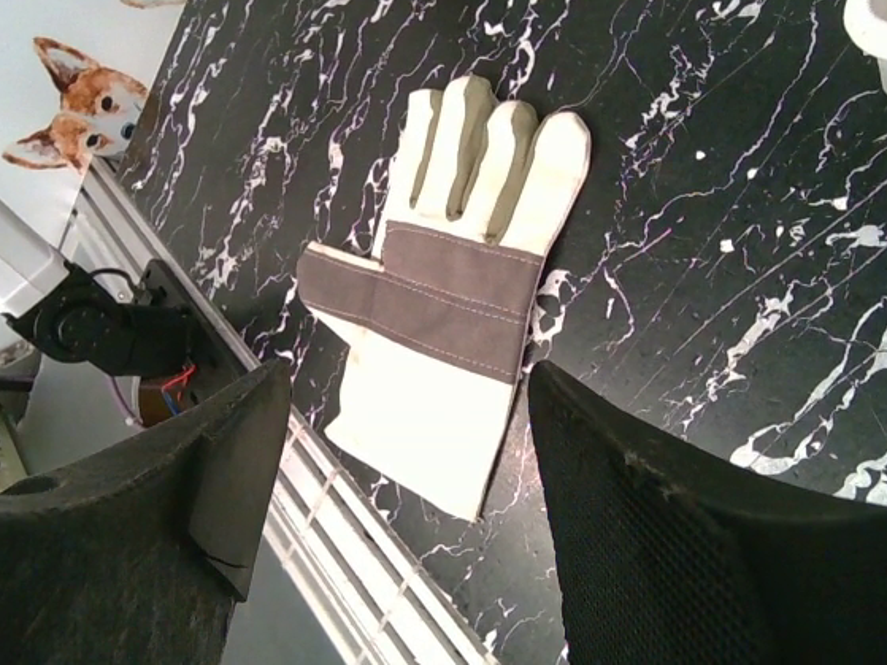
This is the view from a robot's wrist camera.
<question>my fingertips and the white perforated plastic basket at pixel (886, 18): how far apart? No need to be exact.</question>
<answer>21 cm</answer>
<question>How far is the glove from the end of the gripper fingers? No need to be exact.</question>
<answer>24 cm</answer>
